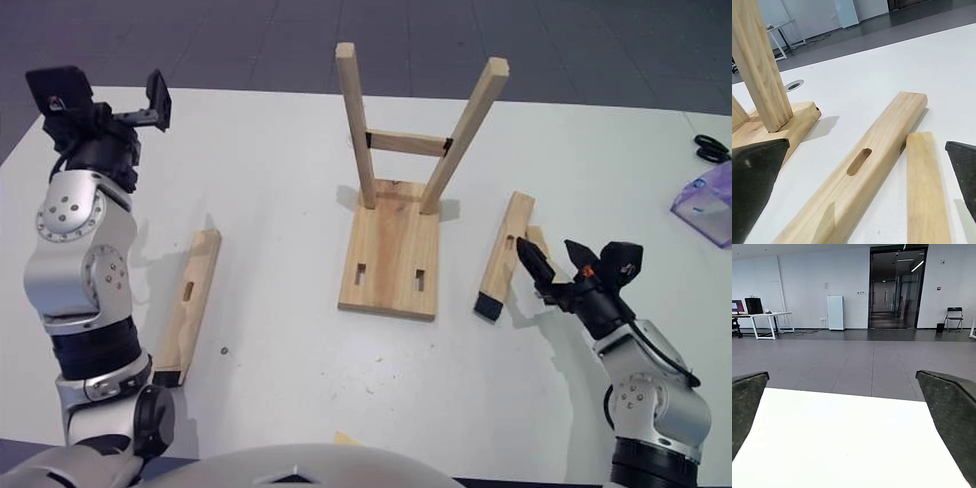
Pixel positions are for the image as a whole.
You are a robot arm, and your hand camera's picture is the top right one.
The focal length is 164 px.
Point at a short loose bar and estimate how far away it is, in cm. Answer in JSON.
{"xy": [926, 189], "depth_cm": 12.3}
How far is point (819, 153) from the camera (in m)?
0.196
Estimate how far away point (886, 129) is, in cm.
17.2
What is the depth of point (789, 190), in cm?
16.7
